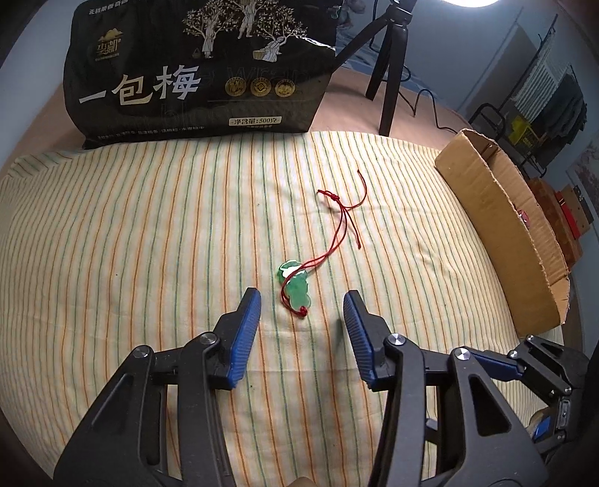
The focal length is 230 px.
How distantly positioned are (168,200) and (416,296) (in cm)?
18.5

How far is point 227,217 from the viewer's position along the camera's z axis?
0.142m

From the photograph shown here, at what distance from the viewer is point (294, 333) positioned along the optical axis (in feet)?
0.386

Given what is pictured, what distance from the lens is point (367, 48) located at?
0.736 metres

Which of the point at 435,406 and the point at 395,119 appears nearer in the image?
the point at 435,406

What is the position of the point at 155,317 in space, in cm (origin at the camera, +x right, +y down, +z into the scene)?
(-7.8, 4.3, 10.1)

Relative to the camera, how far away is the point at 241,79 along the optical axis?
0.144 metres

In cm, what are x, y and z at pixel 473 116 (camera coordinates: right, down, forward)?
(142.1, -99.1, 129.5)

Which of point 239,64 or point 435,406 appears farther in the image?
point 239,64

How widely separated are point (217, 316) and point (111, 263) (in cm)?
7.6

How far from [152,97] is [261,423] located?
0.751 ft

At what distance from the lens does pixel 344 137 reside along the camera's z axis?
0.718ft

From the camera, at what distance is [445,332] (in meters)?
0.138

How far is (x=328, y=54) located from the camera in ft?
0.476

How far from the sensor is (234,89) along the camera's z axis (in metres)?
0.147

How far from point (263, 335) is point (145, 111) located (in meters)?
0.186

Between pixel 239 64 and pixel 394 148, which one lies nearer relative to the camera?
pixel 239 64
